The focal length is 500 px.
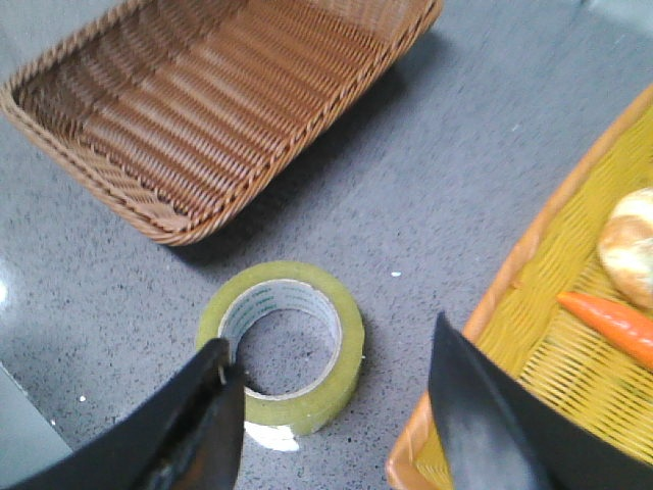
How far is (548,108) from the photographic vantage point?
484 millimetres

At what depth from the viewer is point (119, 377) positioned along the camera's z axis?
366mm

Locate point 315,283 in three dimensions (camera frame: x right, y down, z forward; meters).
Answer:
(-0.005, 0.035, 0.346)

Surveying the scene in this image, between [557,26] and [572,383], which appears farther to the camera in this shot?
[557,26]

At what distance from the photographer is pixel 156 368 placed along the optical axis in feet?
1.210

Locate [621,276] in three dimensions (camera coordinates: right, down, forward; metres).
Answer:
(0.209, 0.030, 0.355)

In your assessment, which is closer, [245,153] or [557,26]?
[245,153]

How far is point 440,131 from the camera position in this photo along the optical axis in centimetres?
47.4

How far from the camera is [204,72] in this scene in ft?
1.653

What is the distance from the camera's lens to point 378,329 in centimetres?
37.8

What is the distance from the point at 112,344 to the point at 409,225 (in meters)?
0.251

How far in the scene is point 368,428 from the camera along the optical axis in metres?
0.343

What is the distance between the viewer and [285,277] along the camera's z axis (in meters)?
0.350

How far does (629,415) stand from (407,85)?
0.338 m

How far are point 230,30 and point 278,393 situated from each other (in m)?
0.379

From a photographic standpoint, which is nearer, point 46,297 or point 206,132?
point 46,297

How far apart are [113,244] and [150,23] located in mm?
221

